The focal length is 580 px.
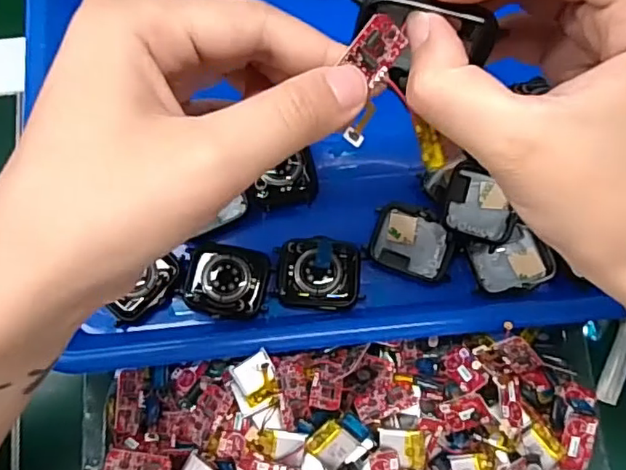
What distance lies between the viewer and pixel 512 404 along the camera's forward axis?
11.22 inches

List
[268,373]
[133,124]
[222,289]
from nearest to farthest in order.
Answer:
[133,124] < [268,373] < [222,289]

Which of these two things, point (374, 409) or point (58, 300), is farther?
point (374, 409)

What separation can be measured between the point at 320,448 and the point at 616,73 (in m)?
0.192

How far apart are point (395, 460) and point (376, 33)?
192 millimetres

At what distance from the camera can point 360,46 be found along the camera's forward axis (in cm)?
16.9

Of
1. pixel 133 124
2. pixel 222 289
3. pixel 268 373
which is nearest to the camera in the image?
pixel 133 124

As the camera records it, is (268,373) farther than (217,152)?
Yes

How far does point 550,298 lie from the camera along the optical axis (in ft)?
0.971

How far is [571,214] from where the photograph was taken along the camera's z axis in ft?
0.563

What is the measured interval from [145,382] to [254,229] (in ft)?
0.311

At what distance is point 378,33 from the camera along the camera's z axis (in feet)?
0.554

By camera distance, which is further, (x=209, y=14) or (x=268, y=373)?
(x=268, y=373)

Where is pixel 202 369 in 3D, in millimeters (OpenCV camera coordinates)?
(-57, 69, 297)

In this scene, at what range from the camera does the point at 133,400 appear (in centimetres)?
28.5

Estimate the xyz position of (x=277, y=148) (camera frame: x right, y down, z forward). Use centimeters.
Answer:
(-0.9, -2.2, 14.9)

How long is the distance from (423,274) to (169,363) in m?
0.140

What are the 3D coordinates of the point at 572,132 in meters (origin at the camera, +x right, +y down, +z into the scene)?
(0.072, -0.028, 0.160)

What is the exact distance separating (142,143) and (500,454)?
23.9cm

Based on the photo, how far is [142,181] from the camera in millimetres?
133

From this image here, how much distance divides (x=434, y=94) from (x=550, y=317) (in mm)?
172

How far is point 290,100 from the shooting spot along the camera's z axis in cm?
15.1

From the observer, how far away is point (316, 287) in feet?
0.976
